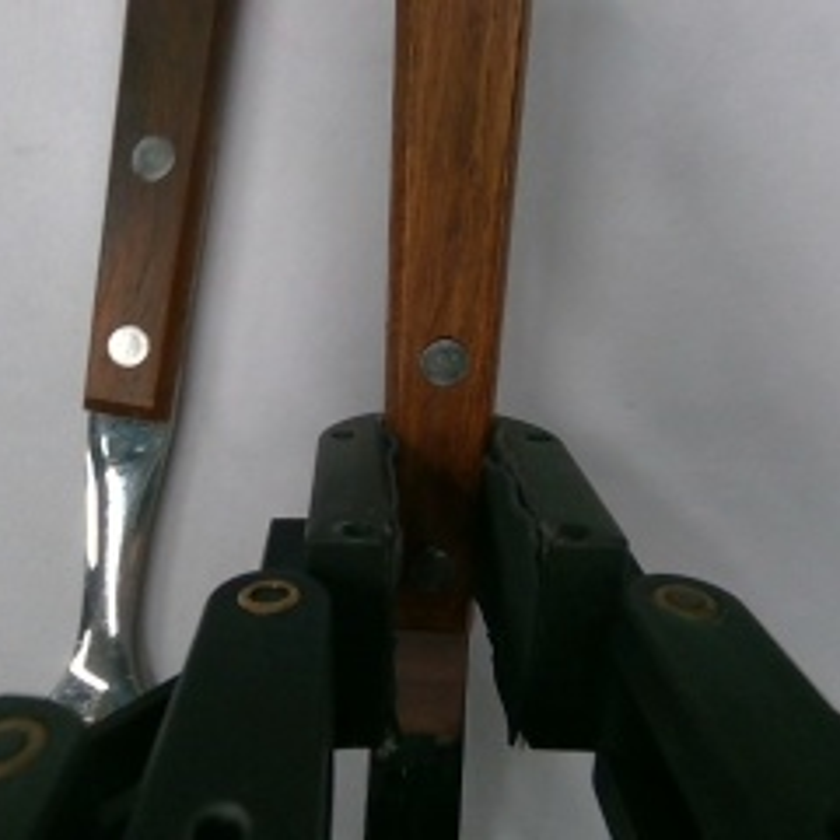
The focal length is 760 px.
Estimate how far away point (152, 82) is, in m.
0.107
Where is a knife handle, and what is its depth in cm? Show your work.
Position in the image: (148, 201)
Edge pixels: (105, 201), (203, 212)
Size in pixels = √((203 − 105)² + (212 − 201)²) = 99 px
Real size ≈ 1.4 cm
Distance from the camera = focal length × real size / size in pixels = 760 × 1.4 / 99 = 10.7 cm
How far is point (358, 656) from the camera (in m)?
0.071
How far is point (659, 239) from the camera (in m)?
0.116
